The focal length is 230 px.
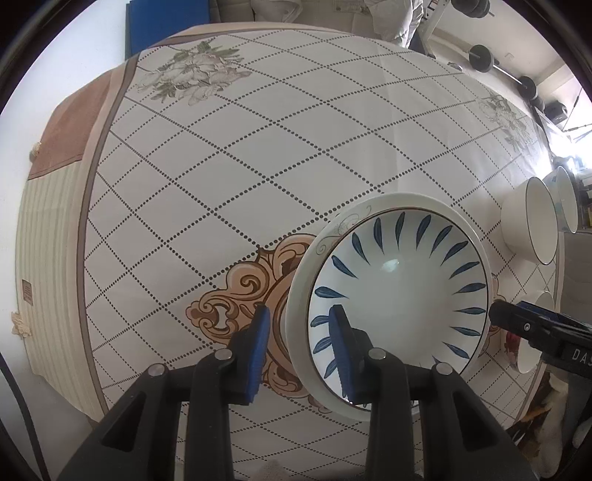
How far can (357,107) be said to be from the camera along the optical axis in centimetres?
21.3

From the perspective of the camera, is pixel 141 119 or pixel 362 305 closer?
pixel 362 305

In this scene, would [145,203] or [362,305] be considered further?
[145,203]

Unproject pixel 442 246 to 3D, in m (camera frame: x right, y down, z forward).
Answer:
(0.135, -0.005, 0.181)

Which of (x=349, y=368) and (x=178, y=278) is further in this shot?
(x=178, y=278)

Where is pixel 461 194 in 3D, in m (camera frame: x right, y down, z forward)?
(0.193, -0.067, 0.211)

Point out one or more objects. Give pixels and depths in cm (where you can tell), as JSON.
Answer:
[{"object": "bench", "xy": [221, 166], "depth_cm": 21.1}, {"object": "blue panel", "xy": [166, 22]}, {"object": "blue-leaf plate", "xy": [400, 296], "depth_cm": 18.5}, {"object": "larger white plate", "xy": [335, 231], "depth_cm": 16.6}, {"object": "tan scroll emblem", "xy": [225, 310], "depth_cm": 20.6}]

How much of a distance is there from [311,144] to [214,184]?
0.10 m

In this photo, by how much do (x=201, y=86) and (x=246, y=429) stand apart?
425mm

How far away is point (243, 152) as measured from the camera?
0.21 meters

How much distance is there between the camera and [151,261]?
208 millimetres

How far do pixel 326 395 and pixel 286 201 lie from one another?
175 mm

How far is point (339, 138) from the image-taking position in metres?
0.21

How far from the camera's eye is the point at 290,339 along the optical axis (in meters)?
0.16

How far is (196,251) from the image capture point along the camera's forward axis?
0.21m

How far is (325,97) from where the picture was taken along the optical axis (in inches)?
8.40

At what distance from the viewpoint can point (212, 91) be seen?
21.4 centimetres

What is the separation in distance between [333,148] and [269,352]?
213 millimetres
